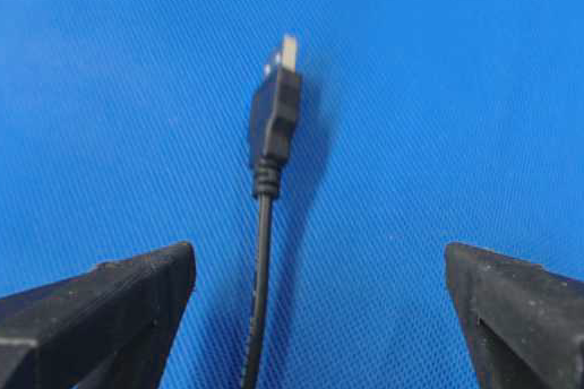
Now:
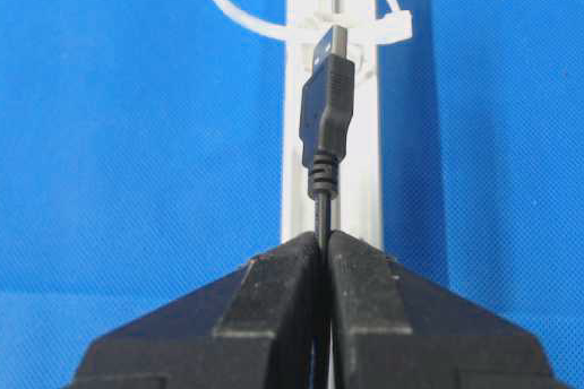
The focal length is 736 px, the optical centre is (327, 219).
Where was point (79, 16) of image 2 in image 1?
[394, 156]
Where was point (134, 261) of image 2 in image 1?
out of view
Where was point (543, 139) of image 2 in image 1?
out of view
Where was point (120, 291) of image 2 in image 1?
out of view
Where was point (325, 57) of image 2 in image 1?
moved
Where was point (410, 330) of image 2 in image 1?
on the gripper
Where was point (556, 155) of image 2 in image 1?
out of view
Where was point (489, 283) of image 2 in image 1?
out of view
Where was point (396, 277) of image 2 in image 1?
on the gripper
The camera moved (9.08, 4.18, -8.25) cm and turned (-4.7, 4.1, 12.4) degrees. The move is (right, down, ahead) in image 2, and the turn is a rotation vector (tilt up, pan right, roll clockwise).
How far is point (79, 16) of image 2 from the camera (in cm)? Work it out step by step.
Match in image 1: (394, 156)
Lens distortion: small
Corrected for the turn = (394, 156) rotated by (4.7, -4.1, -12.4) degrees = (320, 88)
Disparity in x = 320 - 79 = 241 px
Pixels from centre = 320 - 327 = -7 px
Depth = (focal length * move right - pixels from centre * move ahead) / disparity = (736 * 9.08 - (-7) * (-8.25)) / 241 = (6682.88 - 57.75) / 241 = 6625.13 / 241 = 27.5 cm
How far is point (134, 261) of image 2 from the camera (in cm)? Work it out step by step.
Match in image 1: out of view, so can't triangulate
Depth by eye ~ 23.8 cm
